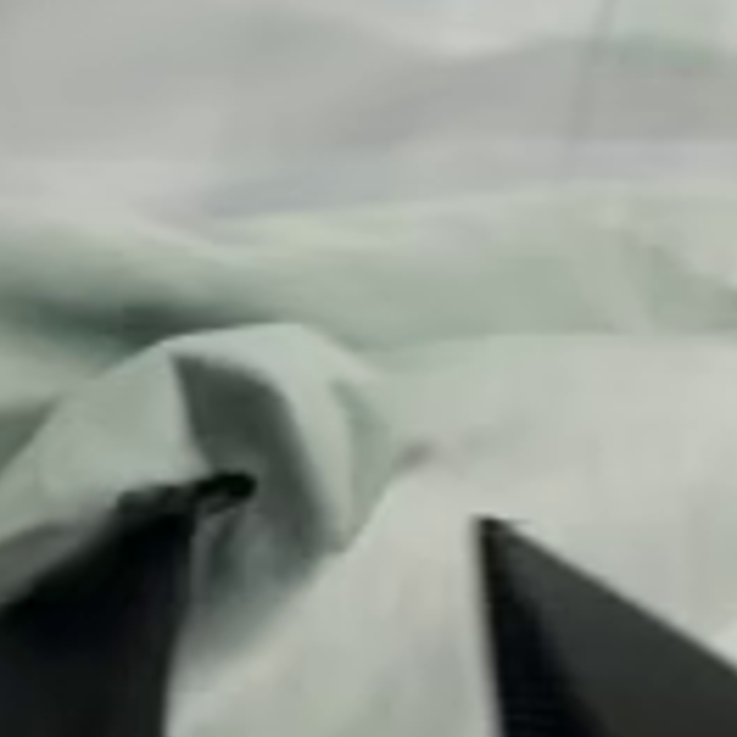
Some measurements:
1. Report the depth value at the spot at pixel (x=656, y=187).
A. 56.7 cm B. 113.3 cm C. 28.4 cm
C
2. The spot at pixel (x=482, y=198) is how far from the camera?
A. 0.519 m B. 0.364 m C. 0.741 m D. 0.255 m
D
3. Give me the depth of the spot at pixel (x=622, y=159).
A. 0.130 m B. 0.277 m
B
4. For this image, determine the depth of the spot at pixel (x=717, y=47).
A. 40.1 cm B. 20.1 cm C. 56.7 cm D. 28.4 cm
D
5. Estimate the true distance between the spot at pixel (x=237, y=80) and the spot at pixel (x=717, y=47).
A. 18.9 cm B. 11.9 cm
B
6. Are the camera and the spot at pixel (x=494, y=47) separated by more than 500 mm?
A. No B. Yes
A
